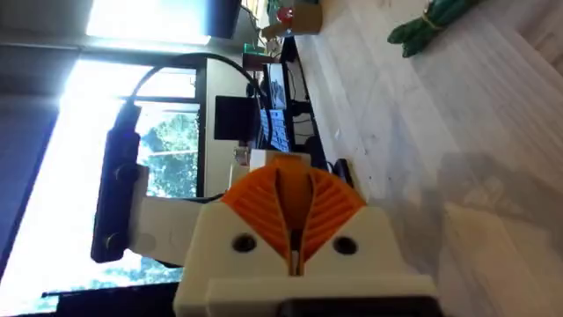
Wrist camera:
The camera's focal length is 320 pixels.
[INFO] the spot at (328, 64) depth value (centimetres): 54
[INFO] depth order the spot at (410, 43) vs the spot at (383, 207) - farther: spot at (383, 207)
[INFO] estimated 3D distance, the spot at (404, 78) to the spot at (410, 43) (centimetres): 4
[INFO] camera proximity the spot at (330, 94) vs the spot at (369, 165): spot at (369, 165)
[INFO] front-most of the spot at (404, 78), the spot at (248, 229): spot at (248, 229)
